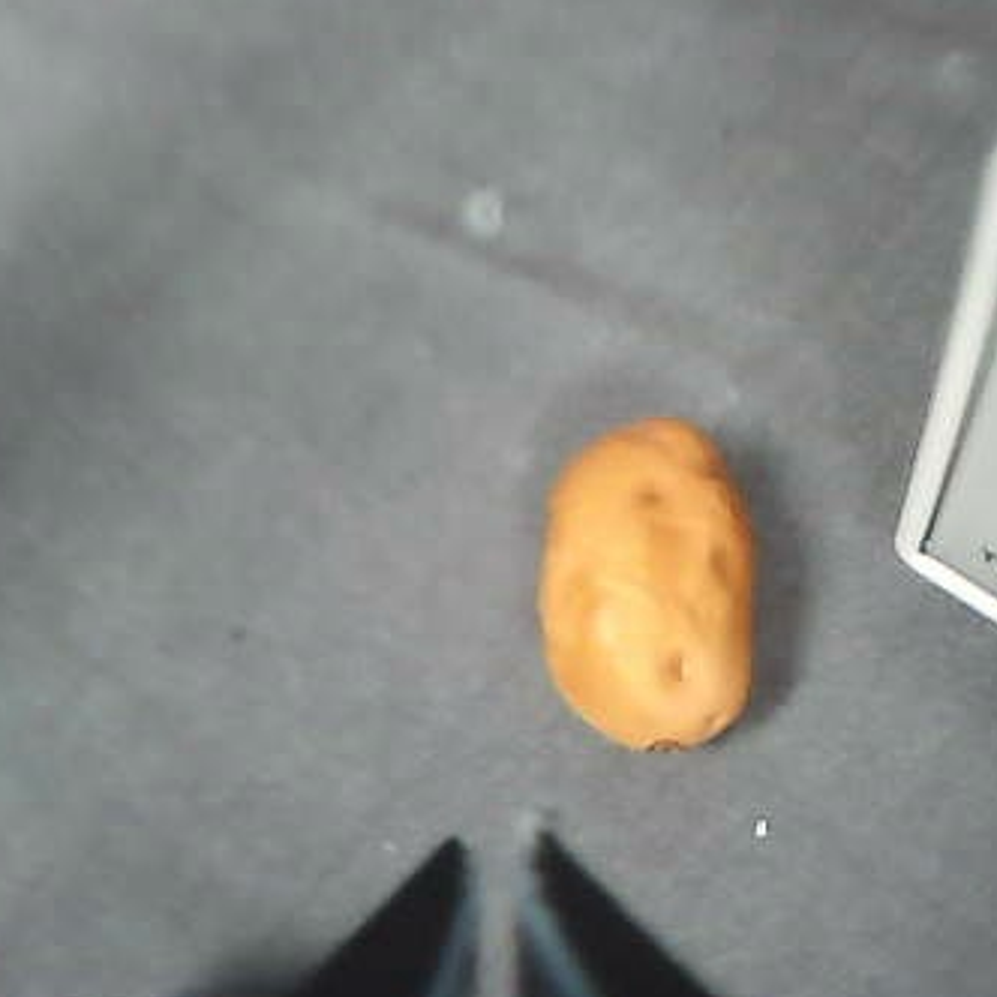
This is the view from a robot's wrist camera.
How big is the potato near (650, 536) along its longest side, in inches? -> 4 in
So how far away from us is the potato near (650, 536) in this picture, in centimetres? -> 36 cm
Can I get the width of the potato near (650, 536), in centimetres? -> 6 cm
